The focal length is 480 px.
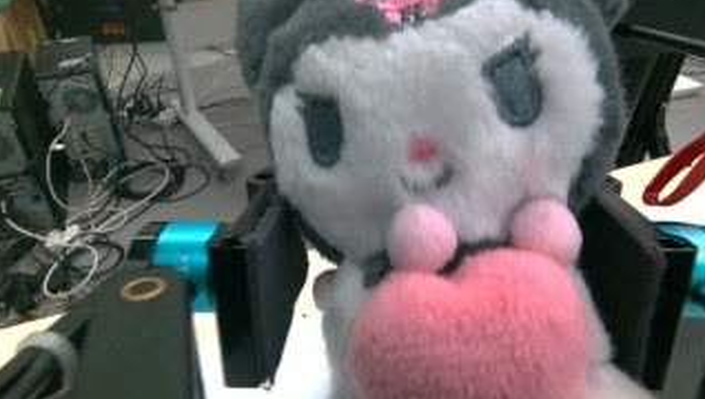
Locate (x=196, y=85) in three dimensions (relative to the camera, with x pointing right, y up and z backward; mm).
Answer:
(-651, 479, -2034)

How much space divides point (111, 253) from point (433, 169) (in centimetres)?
132.4

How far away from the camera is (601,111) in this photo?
0.289 feet

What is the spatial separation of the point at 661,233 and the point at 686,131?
2.10 metres

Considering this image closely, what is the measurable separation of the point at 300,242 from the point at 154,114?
1.84m

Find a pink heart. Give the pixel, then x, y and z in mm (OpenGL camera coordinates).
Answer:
[471, 344], at (16, -19, -63)

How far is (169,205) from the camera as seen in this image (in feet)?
4.61

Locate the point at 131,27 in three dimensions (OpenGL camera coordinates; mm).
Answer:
(-1060, 830, -2340)

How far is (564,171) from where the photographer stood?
0.236 ft

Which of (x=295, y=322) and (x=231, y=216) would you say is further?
(x=231, y=216)

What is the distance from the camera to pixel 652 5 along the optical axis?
16.7cm

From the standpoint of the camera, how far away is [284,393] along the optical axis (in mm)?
255

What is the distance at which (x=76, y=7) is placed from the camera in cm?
224.4

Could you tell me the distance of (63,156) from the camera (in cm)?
138.6

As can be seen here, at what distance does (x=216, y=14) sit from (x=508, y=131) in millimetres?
1684

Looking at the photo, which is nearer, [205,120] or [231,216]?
[231,216]

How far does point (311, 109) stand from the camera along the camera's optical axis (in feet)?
0.25

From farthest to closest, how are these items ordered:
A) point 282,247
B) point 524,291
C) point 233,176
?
point 233,176 → point 282,247 → point 524,291
